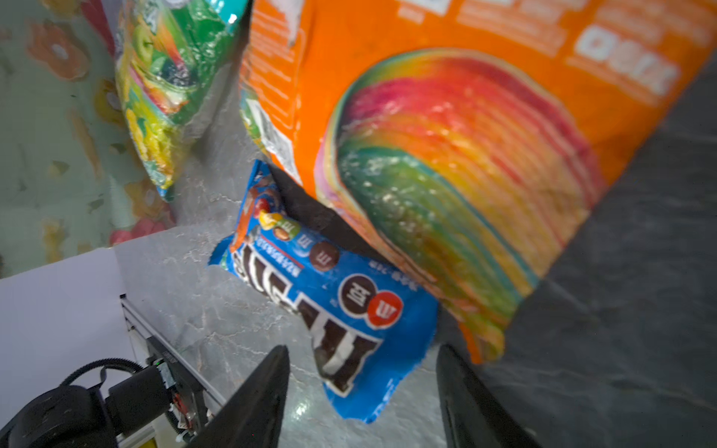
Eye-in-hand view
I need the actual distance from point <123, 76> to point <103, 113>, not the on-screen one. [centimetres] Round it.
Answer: 6 centimetres
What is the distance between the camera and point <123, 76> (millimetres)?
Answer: 158 millimetres
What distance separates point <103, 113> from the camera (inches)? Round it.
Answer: 8 inches
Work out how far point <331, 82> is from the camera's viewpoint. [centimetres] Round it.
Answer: 6 centimetres
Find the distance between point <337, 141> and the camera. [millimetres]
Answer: 64 millimetres
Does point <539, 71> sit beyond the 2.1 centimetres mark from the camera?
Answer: yes
